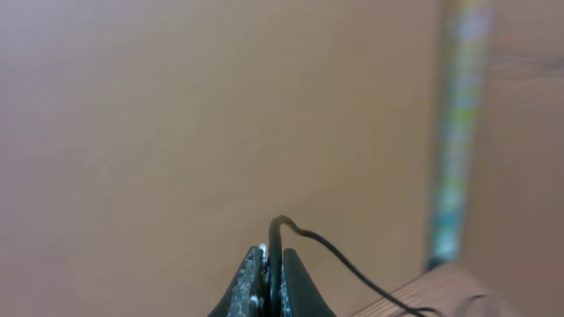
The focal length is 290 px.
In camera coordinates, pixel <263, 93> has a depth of 337 millimeters.
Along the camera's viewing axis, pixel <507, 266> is 489 millimeters out.
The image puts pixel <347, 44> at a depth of 352 millimeters.
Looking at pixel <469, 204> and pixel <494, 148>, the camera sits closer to pixel <494, 148>.
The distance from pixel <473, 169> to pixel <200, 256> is 454 millimeters.
